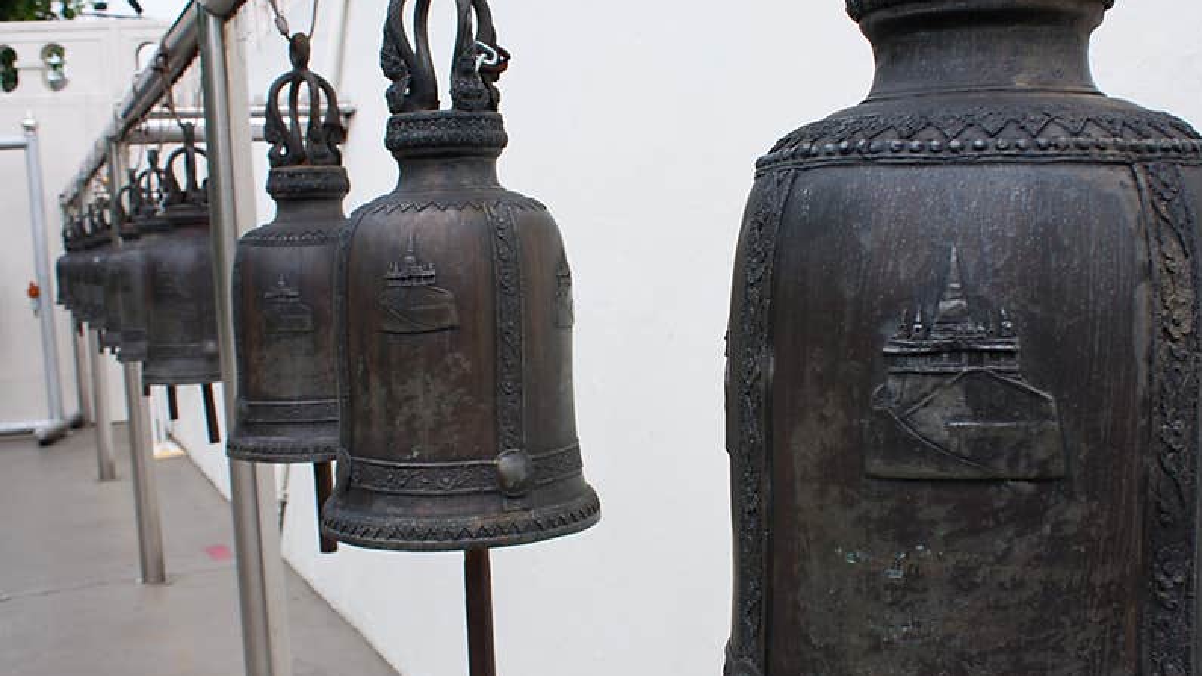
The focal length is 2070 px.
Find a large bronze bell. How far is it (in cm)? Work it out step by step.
Pixel: (295, 283)
Edges: (304, 38), (322, 546)
Apparent span = √((322 - 304)² + (546 - 38)²) = 508 px
Actual span ≈ 82.1 cm
Distance = focal length × actual span / apparent span = 2070 × 82.1 / 508 = 334.5 cm
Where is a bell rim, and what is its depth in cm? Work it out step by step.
Pixel: (458, 528)
Edges: (325, 531), (597, 522)
Apparent span = √((597 - 325)² + (531 - 522)²) = 272 px
Actual span ≈ 35.2 cm
Distance = focal length × actual span / apparent span = 2070 × 35.2 / 272 = 267.9 cm
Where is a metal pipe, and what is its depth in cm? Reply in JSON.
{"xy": [247, 480], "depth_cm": 426.0}
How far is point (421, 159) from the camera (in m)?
2.711
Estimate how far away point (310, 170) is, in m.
3.321
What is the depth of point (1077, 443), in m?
1.959
